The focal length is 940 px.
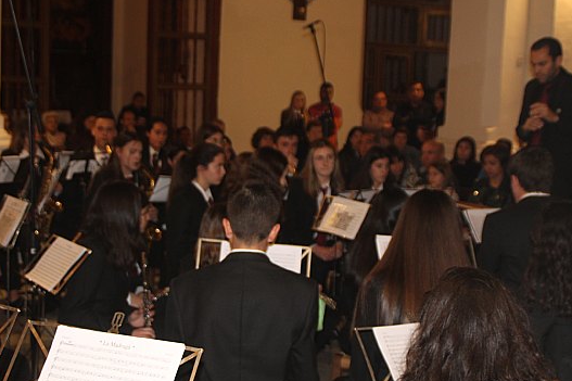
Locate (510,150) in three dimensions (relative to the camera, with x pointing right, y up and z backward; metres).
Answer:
(2.15, 0.38, -8.99)

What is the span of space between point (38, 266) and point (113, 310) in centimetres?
54

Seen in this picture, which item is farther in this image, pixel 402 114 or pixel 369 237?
pixel 402 114

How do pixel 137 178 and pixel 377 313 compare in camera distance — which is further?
pixel 137 178

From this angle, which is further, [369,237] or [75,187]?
[75,187]

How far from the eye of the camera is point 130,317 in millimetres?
4412

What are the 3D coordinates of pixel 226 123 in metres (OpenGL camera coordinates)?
(-0.81, 0.91, -12.76)

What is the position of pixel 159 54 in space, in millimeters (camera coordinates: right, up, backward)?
(-1675, 1790, -12446)

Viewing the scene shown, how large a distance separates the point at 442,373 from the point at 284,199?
4661 mm

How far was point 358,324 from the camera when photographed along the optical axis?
368 centimetres

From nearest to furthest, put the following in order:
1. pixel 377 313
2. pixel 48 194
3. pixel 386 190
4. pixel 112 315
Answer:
pixel 377 313, pixel 112 315, pixel 386 190, pixel 48 194

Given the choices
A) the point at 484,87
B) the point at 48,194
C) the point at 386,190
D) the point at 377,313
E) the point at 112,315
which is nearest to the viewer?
the point at 377,313

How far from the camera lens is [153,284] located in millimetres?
7387

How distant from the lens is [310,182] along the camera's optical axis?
7076 millimetres

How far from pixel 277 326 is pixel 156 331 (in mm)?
921

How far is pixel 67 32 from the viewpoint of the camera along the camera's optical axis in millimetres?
14830

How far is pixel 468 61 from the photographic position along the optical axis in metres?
10.1

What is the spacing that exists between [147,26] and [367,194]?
299 inches

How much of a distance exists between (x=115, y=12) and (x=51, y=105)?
1.76 metres

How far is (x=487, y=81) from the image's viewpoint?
9.96 meters

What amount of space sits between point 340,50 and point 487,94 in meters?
3.89

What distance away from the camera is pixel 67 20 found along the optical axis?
14.8 m

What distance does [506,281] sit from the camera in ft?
15.1
